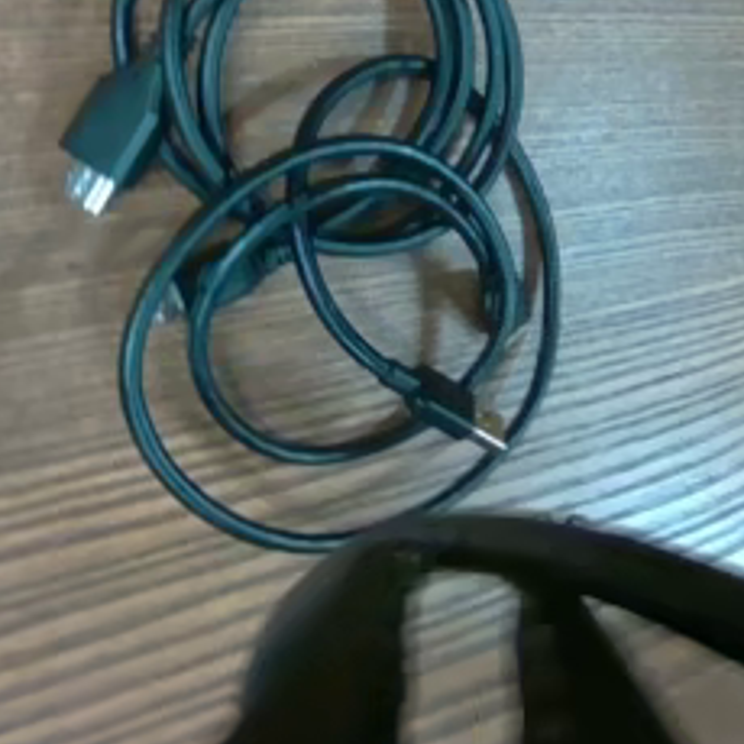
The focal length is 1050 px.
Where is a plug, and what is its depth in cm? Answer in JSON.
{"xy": [118, 127], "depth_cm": 26.0}
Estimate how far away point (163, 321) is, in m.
0.281
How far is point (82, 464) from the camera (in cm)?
27.4
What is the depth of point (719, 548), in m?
0.395
